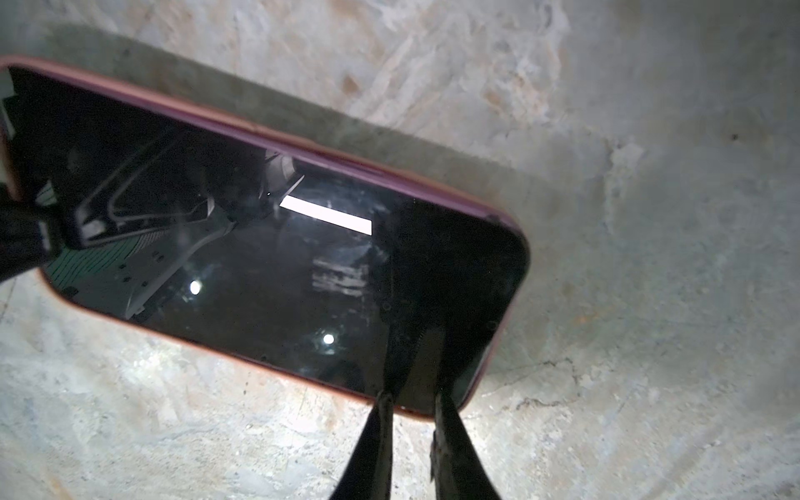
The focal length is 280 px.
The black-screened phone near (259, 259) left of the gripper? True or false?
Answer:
True.
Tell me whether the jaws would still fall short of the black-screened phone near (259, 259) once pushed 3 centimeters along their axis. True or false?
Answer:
False.
